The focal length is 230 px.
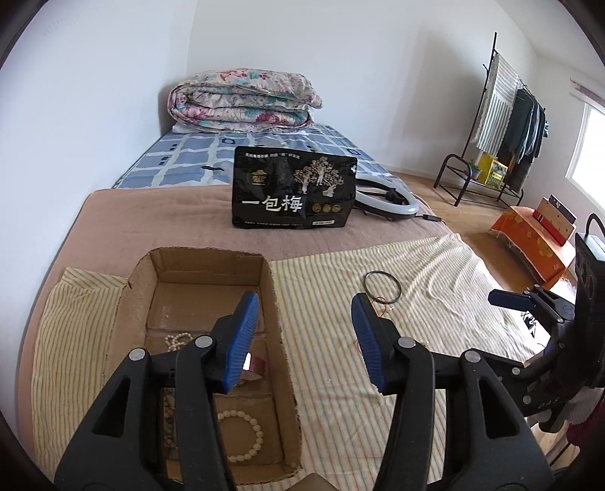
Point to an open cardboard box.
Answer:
(276,302)

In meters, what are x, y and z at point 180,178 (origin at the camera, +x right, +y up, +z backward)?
(-0.339, 0.165, -0.566)

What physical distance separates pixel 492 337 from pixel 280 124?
3.799 feet

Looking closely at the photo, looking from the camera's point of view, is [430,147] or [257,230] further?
[430,147]

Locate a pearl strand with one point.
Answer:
(178, 340)

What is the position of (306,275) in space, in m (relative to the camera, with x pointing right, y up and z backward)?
(0.006, -0.058, -0.364)

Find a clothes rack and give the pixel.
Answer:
[507, 125]

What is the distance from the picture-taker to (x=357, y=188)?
2.199ft

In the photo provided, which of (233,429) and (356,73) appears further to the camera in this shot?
(356,73)

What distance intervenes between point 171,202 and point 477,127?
7.101 feet

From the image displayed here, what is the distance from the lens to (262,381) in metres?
0.221

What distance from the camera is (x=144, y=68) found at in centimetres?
53.1

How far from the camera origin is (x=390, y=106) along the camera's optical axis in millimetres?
1552

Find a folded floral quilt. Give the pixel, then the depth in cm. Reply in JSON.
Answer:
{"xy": [242, 102], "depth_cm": 93.1}

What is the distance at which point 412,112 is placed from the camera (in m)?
1.606

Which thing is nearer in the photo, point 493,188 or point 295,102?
point 295,102

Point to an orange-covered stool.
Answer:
(537, 242)

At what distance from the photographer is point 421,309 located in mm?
344

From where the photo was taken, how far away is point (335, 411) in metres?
0.206

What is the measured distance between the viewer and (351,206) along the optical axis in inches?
18.09

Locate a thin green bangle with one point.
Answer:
(382, 285)

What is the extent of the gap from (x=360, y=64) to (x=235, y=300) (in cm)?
173.7

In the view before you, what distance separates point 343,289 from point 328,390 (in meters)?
0.163
